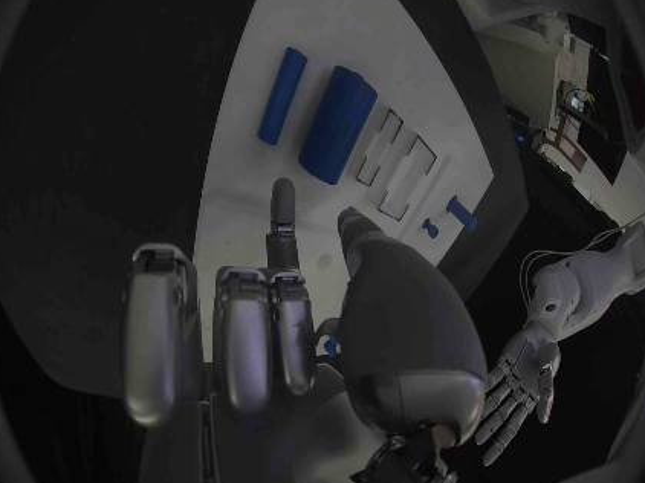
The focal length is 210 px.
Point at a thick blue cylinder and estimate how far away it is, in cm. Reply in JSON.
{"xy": [346, 104], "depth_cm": 11.5}
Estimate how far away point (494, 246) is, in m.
0.434
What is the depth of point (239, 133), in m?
0.124
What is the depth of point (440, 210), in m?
0.245
